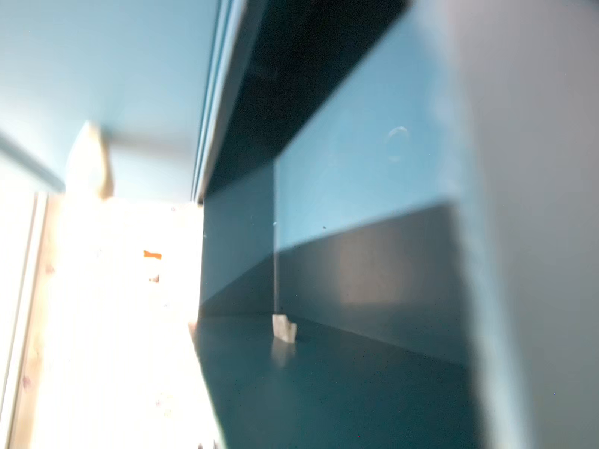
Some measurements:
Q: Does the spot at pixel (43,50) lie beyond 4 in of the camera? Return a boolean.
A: false
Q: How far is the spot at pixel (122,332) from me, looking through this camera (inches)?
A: I'd estimate 22.2 in.
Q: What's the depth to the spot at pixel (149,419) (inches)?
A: The depth is 21.8 in.
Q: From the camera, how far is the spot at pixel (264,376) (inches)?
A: That's 2.9 in.
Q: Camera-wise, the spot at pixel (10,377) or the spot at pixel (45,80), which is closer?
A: the spot at pixel (45,80)
